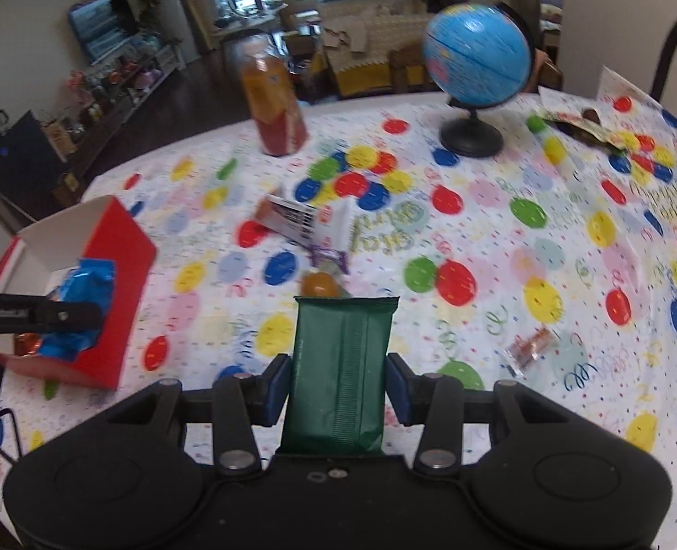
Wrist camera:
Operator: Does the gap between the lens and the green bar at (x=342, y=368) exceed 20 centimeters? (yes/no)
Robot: No.
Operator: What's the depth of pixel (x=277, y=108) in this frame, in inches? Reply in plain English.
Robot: In this image, the depth of pixel (x=277, y=108) is roughly 16.8 inches.
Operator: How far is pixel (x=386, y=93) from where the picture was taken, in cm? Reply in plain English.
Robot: The distance from the camera to pixel (x=386, y=93) is 181.9 centimeters.
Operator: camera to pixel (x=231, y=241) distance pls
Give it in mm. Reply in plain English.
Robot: In this image, the depth of pixel (x=231, y=241) is roughly 401 millimeters.
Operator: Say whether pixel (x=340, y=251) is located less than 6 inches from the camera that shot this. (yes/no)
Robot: No.
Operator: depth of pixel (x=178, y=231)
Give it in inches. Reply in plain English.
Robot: Seen from the camera, pixel (x=178, y=231) lies at a depth of 17.1 inches.
